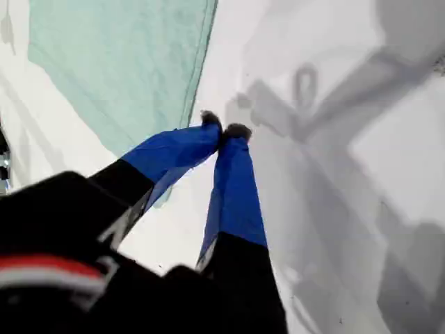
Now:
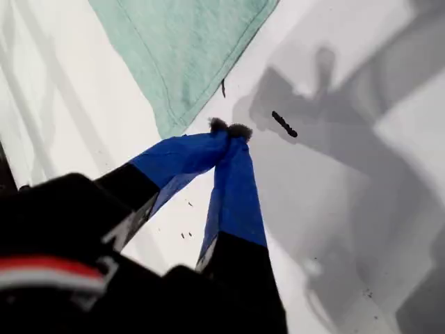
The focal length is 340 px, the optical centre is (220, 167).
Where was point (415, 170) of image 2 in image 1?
[321, 182]
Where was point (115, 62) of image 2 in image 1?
[109, 158]
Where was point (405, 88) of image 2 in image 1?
[296, 126]
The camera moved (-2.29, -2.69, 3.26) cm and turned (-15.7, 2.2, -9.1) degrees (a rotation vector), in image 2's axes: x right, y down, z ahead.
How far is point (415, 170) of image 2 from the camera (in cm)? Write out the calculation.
Same point in image 1: (321, 182)
Lens distortion: small
Corrected for the turn = (321, 182) rotated by (15.7, -2.2, 9.1) degrees = (313, 103)
Shift in x = 313 - 415 = -102 px
Pixels from centre = 313 - 220 = 93 px
Depth = (focal length × move right - pixels from centre × move ahead) / shift = (340 × (-2.29) - 93 × 3.26) / (-102) = (-778.6 - 303.18) / (-102) = -1081.78 / (-102) = 10.6 cm
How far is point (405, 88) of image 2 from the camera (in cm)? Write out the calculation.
Same point in image 1: (296, 126)
Lens distortion: small
Corrected for the turn = (296, 126) rotated by (15.7, -2.2, 9.1) degrees = (301, 40)
Shift in x = 301 - 405 = -104 px
Pixels from centre = 301 - 220 = 81 px
Depth = (focal length × move right - pixels from centre × move ahead) / shift = (340 × (-2.29) - 81 × 3.26) / (-104) = (-778.6 - 264.06) / (-104) = -1042.66 / (-104) = 10.0 cm
